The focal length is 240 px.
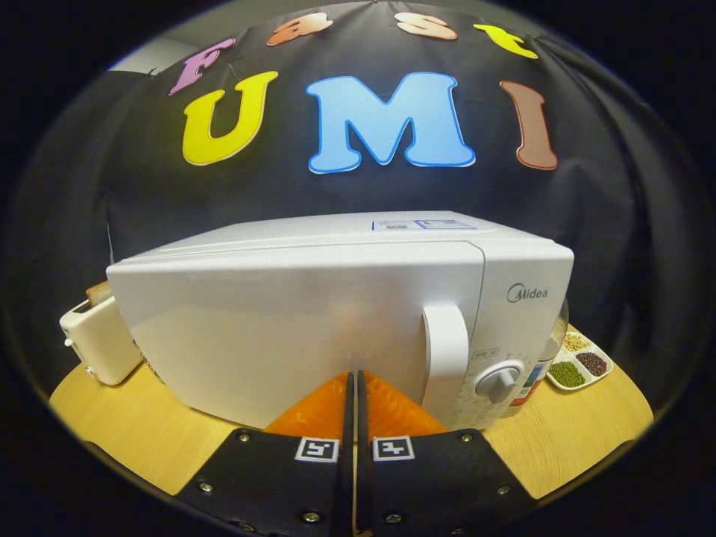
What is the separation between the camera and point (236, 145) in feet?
1.568

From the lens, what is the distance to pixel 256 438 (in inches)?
2.40

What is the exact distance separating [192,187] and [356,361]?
666mm

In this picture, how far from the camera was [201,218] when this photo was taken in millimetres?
541

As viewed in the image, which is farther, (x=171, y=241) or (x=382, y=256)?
(x=171, y=241)

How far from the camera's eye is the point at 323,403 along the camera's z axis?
4.01 inches

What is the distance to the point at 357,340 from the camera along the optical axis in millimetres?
134

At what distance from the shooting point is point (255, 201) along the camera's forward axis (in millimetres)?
521

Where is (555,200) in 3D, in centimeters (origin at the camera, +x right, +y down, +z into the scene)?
(46.3, -19.2, 41.4)

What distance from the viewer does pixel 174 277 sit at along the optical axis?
12.9cm

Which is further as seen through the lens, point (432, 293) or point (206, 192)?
point (206, 192)

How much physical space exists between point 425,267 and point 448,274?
0.013 m

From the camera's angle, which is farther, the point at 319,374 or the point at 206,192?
the point at 206,192

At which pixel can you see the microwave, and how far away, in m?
[338, 312], 0.128 m

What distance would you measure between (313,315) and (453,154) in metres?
0.474

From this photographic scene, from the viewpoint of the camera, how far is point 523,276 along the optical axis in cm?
11.1

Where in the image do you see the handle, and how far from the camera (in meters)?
[446,358], 0.105 meters

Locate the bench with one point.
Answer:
[121,425]

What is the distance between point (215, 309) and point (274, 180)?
461mm

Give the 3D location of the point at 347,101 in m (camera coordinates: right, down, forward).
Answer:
(-0.025, -0.422, 0.416)
